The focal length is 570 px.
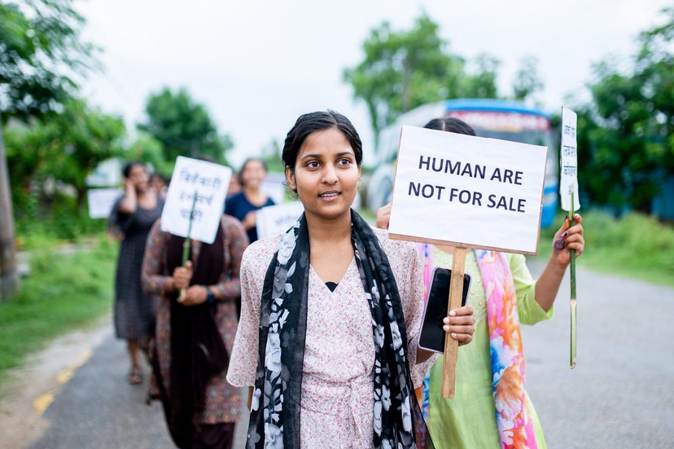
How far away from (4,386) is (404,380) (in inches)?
195

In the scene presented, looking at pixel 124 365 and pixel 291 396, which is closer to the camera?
pixel 291 396

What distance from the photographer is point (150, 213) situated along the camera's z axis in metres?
5.36

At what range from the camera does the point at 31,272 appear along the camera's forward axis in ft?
36.1

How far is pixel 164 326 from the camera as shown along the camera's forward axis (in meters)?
3.32

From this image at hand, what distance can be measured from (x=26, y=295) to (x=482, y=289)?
27.0 feet

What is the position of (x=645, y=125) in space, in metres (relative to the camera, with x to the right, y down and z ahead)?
(9.16, -2.95, 16.68)

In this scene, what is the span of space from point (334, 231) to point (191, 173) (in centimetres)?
173

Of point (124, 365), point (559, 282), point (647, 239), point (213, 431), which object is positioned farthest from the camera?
point (647, 239)

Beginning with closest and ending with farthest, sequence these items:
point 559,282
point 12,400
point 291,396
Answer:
point 291,396
point 559,282
point 12,400

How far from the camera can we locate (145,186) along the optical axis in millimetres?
5381

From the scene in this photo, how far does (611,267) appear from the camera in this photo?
475 inches

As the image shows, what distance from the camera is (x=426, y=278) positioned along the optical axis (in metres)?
2.18

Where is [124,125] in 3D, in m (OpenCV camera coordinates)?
(-7.47, -3.50, 19.97)

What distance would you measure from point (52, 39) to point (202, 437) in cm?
504

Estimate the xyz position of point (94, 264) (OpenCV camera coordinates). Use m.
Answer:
(-5.10, 0.83, 11.95)

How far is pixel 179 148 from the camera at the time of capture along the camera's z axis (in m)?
41.1

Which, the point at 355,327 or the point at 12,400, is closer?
the point at 355,327

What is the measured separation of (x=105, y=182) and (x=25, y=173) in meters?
8.10

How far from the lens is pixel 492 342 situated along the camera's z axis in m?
2.08

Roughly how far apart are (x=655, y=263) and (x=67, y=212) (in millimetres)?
18925

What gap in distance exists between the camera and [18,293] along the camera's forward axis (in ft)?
27.6

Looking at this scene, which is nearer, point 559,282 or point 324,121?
point 324,121
